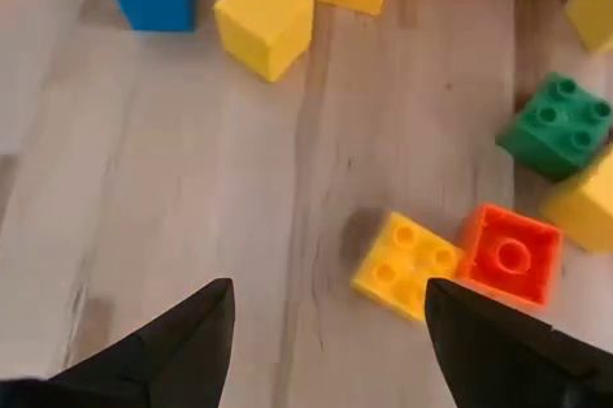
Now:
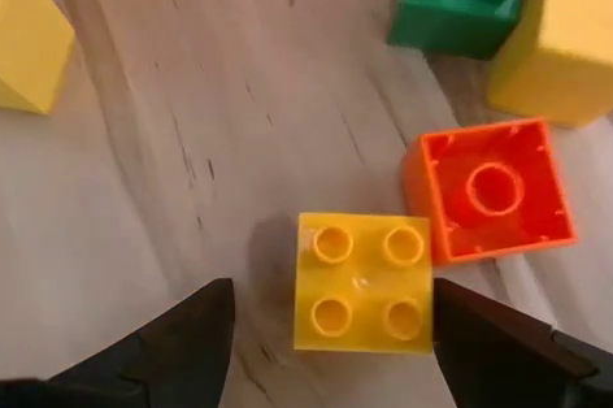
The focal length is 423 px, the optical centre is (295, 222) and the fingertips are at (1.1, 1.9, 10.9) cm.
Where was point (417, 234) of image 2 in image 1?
[454, 257]
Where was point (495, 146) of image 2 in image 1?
[526, 233]
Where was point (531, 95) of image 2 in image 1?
[565, 218]
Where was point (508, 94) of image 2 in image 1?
[552, 210]
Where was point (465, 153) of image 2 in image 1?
[506, 228]
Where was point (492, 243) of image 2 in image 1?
[495, 283]
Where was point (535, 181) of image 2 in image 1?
[538, 264]
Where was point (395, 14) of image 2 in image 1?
[507, 128]
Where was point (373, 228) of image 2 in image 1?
[431, 240]
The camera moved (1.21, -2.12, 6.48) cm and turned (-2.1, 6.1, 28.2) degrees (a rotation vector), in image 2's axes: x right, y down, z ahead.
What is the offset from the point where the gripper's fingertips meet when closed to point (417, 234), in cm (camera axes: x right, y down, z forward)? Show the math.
In image 1: (454, 257)
Lens distortion: small
With the camera's turn undone = (454, 257) rotated by (2.1, -6.1, -28.2) degrees = (400, 175)
Disparity in y = 175 - 234 = -59 px
Pixels from centre = 175 - 222 = -47 px
Depth = (focal length · move down - pixels from centre · move ahead) / disparity = (423 · (-2.12) - (-47) · 6.48) / (-59) = (-896.76 - (-304.56)) / (-59) = -592.2 / (-59) = 10.0 cm
Right of the camera = (x - centre x) · depth / focal length = (417 - 295) · 10.0 / 423 = 2.9 cm
Down from the camera = (y - centre y) · depth / focal length = (234 - 222) · 10.0 / 423 = 0.3 cm
From the fingertips = (right, down, depth) - fingertips = (2.9, 0.3, 10.0) - (1.1, 1.9, 10.9) = (1.8, -1.6, -0.9) cm
If I closed now, would that point be between the fingertips? maybe
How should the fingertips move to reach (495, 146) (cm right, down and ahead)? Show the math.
In image 1: (526, 233)
Lens distortion: small
With the camera's turn undone = (526, 233) rotated by (2.1, -6.1, -28.2) degrees = (449, 123)
Disparity in x = 449 - 495 = -46 px
Pixels from centre = 449 - 295 = 154 px
Depth = (focal length · move right - pixels from centre · move ahead) / disparity = (423 · 1.21 - 154 · 6.48) / (-46) = (511.83 - 997.92) / (-46) = -486.09 / (-46) = 10.6 cm
Right of the camera = (x - centre x) · depth / focal length = (495 - 295) · 10.6 / 423 = 5.0 cm
Down from the camera = (y - centre y) · depth / focal length = (146 - 222) · 10.6 / 423 = -1.9 cm
From the fingertips = (right, down, depth) - fingertips = (5.0, -1.9, 10.6) - (1.1, 1.9, 10.9) = (3.9, -3.8, -0.3) cm
If I closed now, would that point be between the fingertips? no
